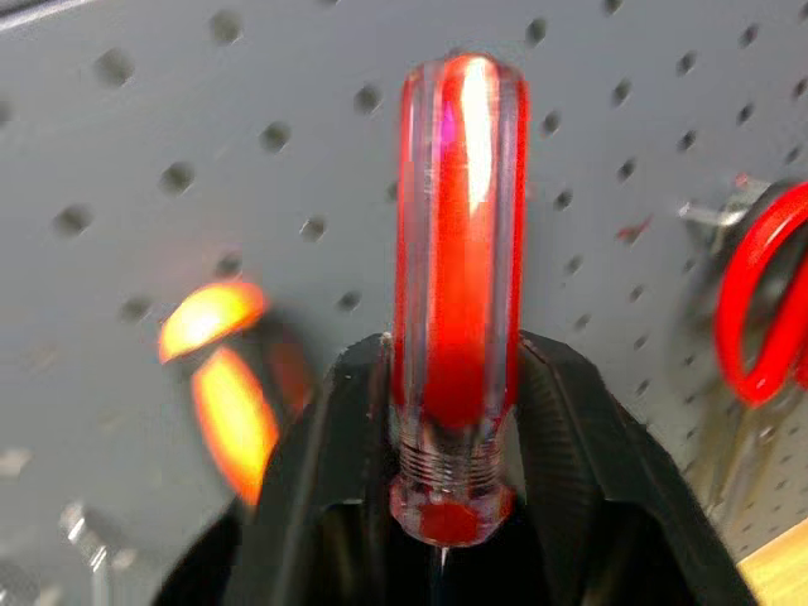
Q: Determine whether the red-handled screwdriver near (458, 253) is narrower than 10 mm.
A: no
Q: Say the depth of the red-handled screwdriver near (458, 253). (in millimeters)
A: roughly 79 mm
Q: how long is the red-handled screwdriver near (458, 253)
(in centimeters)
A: roughly 8.5 cm
